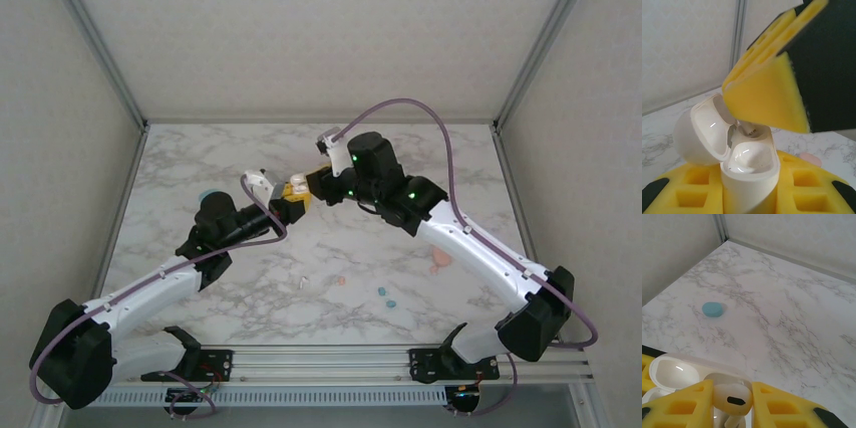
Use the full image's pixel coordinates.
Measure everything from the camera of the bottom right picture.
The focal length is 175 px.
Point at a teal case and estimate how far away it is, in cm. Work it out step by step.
Location: (712, 309)
Edges: (702, 309), (722, 309)
Span in pixels = 722 − 702 = 20 px
Real span ≈ 6.1 cm
Distance = focal length × real span / span in pixels = 175 × 6.1 / 20 = 53.4 cm
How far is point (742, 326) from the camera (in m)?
0.478
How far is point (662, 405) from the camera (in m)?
0.064
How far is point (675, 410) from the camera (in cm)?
7.1
